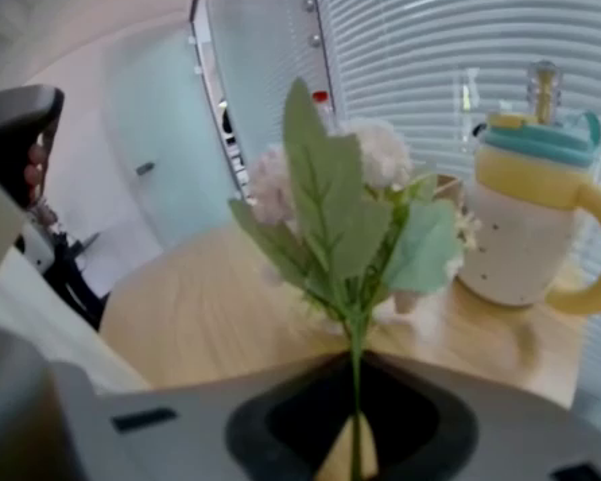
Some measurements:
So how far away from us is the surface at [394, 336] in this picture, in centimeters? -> 15.1 centimeters
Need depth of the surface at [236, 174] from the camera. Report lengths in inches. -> 97.5 inches
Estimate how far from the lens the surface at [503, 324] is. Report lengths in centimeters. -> 11.6 centimeters
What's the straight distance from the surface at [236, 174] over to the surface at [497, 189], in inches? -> 104.5 inches
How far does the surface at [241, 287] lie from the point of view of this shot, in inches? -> 10.6 inches
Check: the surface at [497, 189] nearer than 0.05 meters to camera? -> no
